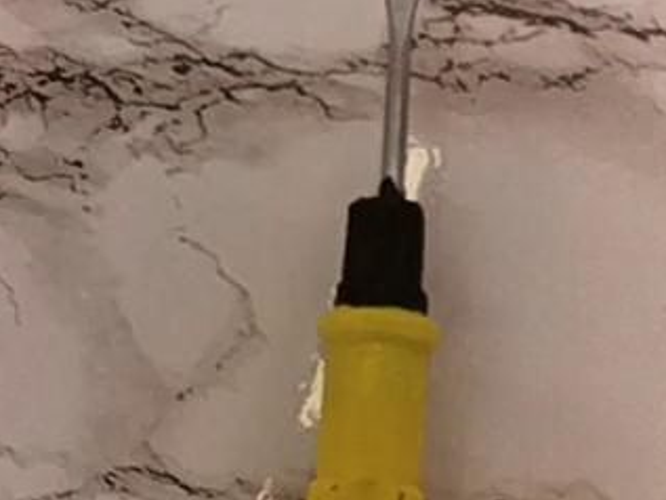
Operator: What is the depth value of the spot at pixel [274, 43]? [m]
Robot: 0.138 meters
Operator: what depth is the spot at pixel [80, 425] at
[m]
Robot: 0.115 meters
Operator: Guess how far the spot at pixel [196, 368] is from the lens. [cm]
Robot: 11.9 centimeters
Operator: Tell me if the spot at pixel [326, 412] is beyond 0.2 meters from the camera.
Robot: nope
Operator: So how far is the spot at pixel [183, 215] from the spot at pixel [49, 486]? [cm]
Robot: 5.3 centimeters
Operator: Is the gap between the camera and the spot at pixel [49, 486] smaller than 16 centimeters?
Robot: yep
